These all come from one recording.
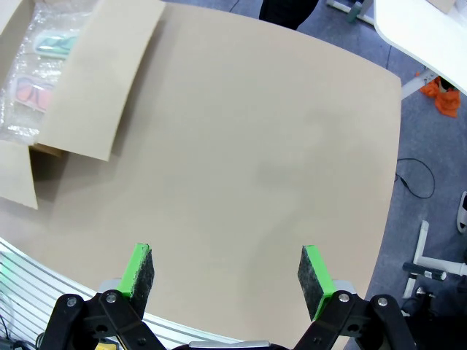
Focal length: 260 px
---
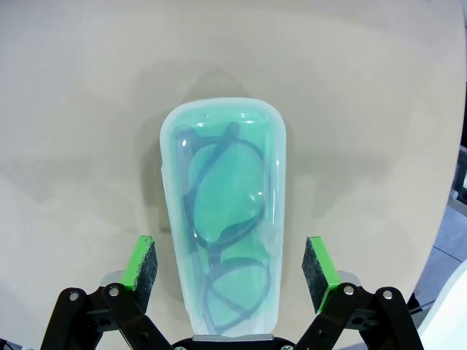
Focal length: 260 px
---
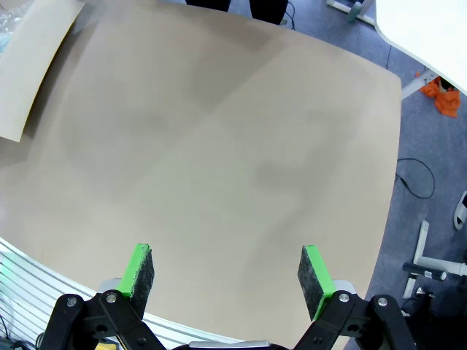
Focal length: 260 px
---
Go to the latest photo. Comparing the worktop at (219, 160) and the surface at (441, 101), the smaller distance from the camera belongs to the worktop at (219, 160).
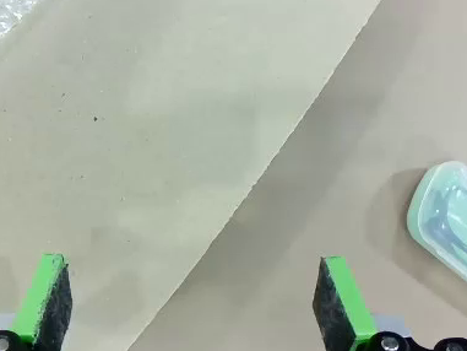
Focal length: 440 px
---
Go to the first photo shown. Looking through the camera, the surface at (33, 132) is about 39.5 centimetres away.
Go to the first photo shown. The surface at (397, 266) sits 139.7 centimetres from the camera.
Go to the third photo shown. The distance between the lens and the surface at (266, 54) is 46.8 centimetres.
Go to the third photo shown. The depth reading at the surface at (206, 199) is 43.0 centimetres.
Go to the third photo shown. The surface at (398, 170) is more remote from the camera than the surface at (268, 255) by 104.1 centimetres.
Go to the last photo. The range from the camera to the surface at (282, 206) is 26.4 centimetres.
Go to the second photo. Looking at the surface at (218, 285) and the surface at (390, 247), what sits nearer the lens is the surface at (218, 285).
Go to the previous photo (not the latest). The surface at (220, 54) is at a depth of 46.3 centimetres.
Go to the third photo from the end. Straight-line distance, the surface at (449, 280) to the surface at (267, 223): 33.7 centimetres.
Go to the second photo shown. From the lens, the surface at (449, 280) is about 26.8 centimetres away.
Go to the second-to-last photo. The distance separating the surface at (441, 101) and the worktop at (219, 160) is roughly 197.1 centimetres.
